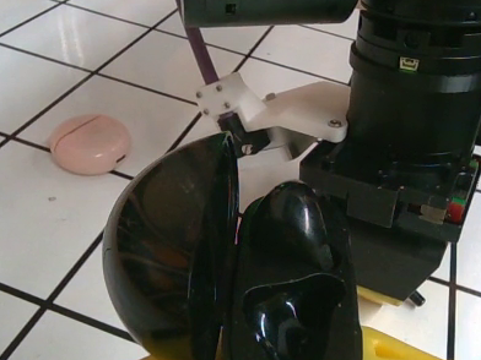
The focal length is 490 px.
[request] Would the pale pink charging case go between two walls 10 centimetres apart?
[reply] Yes.
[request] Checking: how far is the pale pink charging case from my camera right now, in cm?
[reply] Roughly 30.1 centimetres.
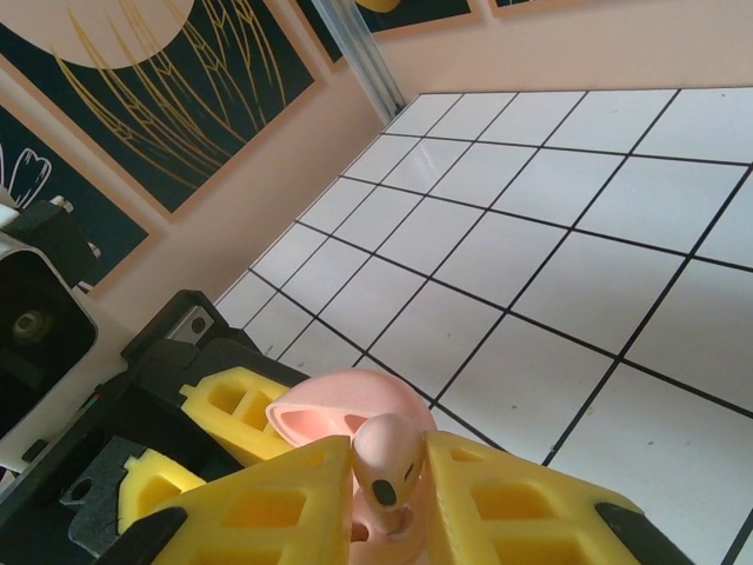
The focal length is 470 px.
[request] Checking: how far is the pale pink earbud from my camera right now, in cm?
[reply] Roughly 8.2 centimetres.
